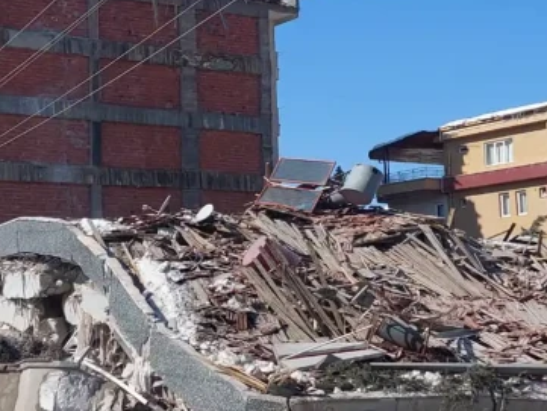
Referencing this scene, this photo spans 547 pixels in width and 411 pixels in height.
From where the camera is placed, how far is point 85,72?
46297mm

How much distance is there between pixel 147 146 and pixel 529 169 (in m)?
16.9

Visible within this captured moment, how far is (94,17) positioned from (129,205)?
25.4 ft

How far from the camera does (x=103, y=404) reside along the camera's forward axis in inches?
719

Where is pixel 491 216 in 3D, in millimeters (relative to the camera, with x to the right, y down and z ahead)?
(10184, 499, 52649)

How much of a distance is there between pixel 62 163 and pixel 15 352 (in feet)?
72.0

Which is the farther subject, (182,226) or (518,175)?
(518,175)

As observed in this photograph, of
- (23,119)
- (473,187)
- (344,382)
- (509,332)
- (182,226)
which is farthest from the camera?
(473,187)

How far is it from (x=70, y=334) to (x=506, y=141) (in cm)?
3313

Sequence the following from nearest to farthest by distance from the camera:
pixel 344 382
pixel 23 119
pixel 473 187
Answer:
1. pixel 344 382
2. pixel 23 119
3. pixel 473 187

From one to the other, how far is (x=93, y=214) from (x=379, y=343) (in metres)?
30.0

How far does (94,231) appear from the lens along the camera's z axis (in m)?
22.1

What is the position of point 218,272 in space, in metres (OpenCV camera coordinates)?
(-0.94, 1.16, 20.01)

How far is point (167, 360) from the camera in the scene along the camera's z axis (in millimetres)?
17127

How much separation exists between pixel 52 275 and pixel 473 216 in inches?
1305

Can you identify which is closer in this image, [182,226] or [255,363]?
[255,363]

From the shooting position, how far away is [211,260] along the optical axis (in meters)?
20.6

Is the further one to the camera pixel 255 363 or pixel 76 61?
pixel 76 61

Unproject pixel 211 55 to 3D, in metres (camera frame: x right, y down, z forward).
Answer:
(-2.63, -6.41, 49.10)

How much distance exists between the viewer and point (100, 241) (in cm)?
2135

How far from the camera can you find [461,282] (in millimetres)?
20959

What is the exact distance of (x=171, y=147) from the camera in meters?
47.6

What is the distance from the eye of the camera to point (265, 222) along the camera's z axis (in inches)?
903
